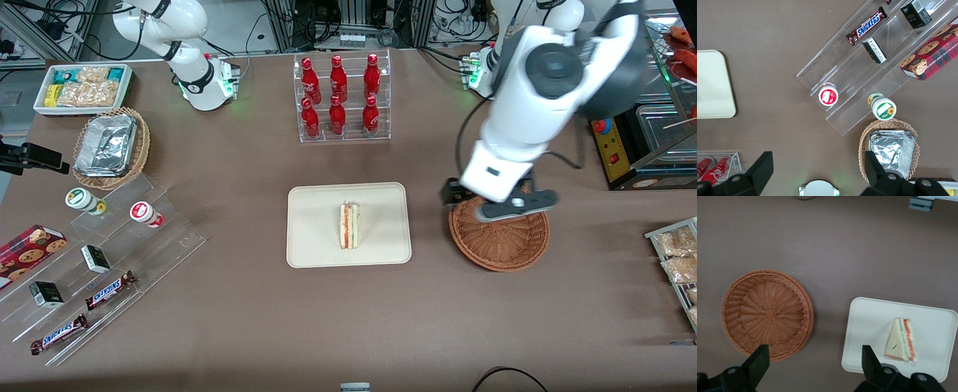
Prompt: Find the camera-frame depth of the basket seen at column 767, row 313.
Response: The depth is 530 mm.

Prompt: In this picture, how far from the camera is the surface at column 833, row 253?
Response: The depth is 531 mm.

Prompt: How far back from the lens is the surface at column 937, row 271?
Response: It's about 535 mm away.

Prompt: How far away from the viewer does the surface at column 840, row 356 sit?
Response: Its depth is about 557 mm.

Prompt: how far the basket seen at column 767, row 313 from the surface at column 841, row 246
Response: approx 335 mm

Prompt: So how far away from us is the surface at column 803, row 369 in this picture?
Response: About 561 mm.

